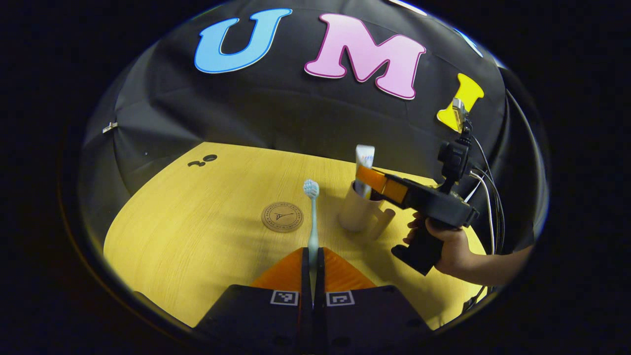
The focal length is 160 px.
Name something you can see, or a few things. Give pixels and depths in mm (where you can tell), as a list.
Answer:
- coaster (282, 217): 322 mm
- tabletop (197, 222): 251 mm
- cup (356, 215): 284 mm
- toothbrush (312, 217)

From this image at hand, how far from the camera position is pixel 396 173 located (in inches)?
23.24

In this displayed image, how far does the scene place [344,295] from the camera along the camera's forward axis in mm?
64

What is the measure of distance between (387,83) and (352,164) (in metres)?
0.37

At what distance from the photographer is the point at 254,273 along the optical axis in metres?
0.20

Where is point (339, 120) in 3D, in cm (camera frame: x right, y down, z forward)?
(8.0, -22.8, 47.8)

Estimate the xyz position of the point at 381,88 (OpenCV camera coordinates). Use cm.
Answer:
(20.5, -32.7, 37.9)

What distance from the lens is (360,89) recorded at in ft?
1.28

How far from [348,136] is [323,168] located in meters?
0.16

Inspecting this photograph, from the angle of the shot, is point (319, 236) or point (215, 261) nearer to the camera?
point (215, 261)

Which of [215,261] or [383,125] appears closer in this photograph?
[215,261]

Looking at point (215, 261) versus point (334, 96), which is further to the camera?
point (334, 96)

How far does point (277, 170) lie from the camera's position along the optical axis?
1.556 ft

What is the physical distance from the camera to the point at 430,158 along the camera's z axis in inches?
20.53

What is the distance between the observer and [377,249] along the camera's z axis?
0.911 feet

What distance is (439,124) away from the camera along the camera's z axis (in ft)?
1.37

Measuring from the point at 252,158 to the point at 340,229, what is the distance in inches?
15.54

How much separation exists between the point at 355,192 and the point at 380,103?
36.8 cm
